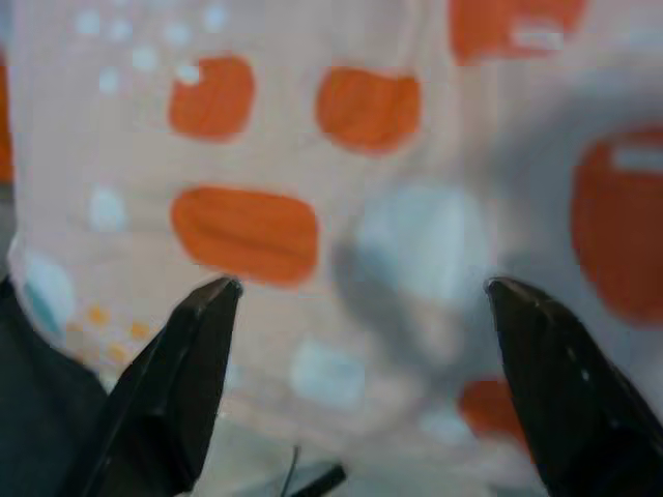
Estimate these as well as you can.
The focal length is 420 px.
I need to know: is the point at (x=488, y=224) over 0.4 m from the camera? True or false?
False.
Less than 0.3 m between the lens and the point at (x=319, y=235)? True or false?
True.
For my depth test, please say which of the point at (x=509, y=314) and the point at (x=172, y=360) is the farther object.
The point at (x=509, y=314).
